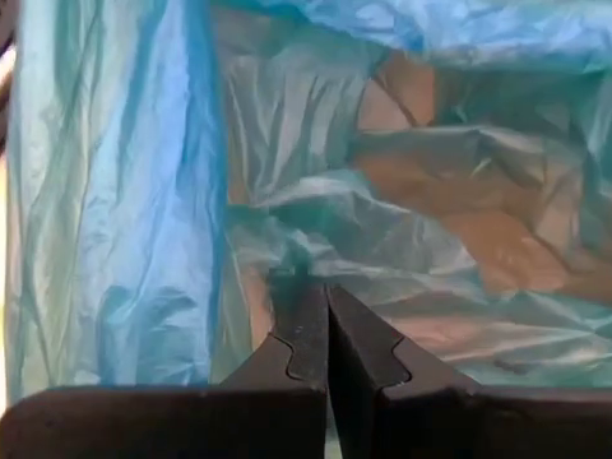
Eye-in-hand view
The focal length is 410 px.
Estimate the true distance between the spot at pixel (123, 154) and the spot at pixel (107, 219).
20 millimeters
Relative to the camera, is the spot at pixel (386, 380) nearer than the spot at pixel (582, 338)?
yes
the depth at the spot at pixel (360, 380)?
70 millimeters
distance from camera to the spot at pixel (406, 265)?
148 millimeters
